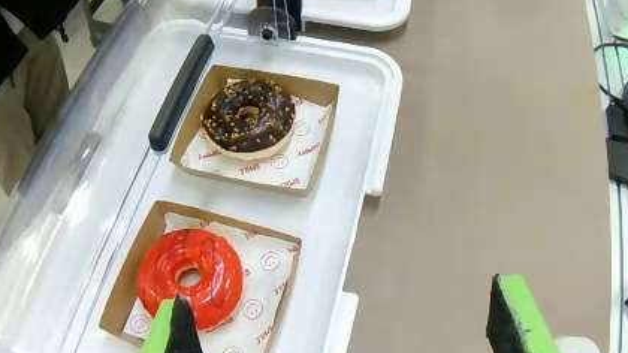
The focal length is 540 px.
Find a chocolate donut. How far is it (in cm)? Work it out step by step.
Position in the image: (250, 118)
Endpoints: (202, 118), (293, 118)
Apparent size = 293 − 202 = 91 px
True size ≈ 9.2 cm
Distance from the camera = focal length × true size ÷ apparent size = 540 × 9.2 ÷ 91 = 54.6 cm
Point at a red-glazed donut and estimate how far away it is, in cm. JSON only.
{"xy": [183, 250], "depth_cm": 45.0}
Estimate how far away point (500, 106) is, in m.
0.578
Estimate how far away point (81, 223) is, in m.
0.336
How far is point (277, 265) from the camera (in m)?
0.467
